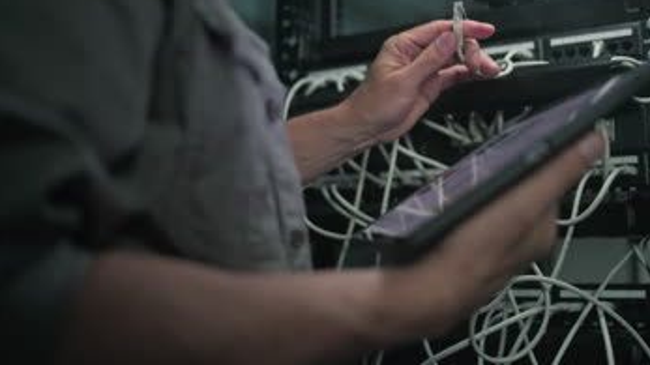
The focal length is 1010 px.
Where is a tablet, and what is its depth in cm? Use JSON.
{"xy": [497, 167], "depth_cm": 67.6}
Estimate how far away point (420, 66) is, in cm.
96.2
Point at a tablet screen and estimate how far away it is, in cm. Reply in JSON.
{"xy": [482, 165], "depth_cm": 73.5}
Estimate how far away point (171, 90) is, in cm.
64.1
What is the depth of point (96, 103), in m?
0.580
